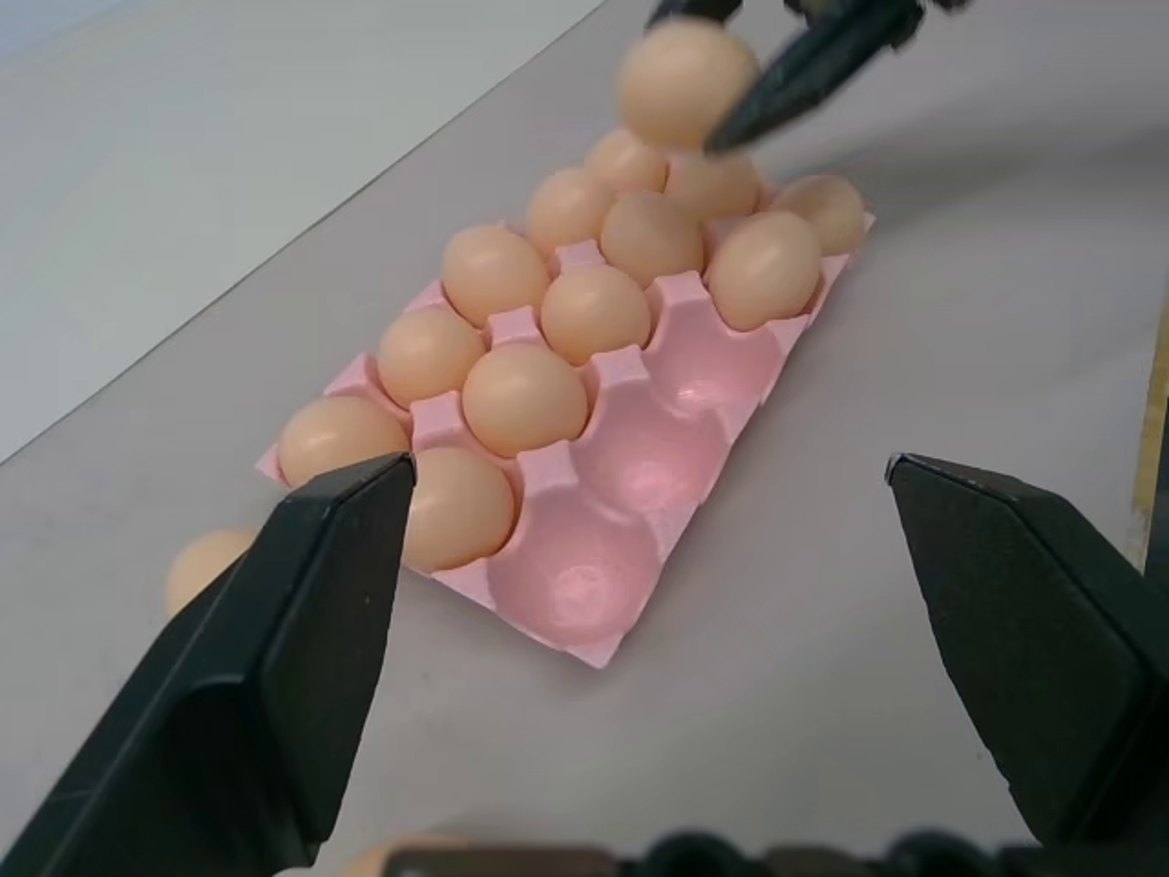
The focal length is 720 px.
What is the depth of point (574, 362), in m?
0.252
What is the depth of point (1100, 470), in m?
0.241
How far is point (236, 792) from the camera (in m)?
0.062
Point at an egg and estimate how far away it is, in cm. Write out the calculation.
Position in the image: (525, 401)
Endpoints: (465, 413), (579, 379)
Span in the image = √((579 − 465)² + (413 − 379)²) = 119 px
Actual span ≈ 3.8 cm
Distance = focal length × actual span ÷ span in the image = 720 × 3.8 ÷ 119 = 23.0 cm
